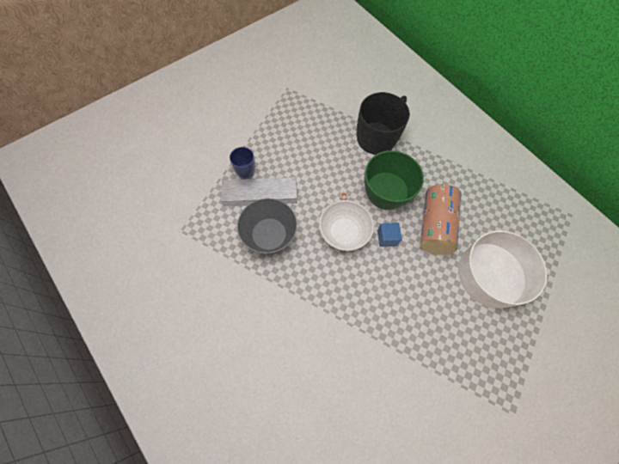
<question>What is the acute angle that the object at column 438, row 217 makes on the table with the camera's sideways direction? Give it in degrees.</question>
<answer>around 77 deg</answer>
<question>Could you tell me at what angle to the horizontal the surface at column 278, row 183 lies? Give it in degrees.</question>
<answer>around 0 deg</answer>
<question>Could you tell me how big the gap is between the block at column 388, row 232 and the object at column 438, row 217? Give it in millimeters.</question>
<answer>around 35 mm</answer>
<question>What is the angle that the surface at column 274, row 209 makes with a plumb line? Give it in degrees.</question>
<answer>around 26 deg</answer>
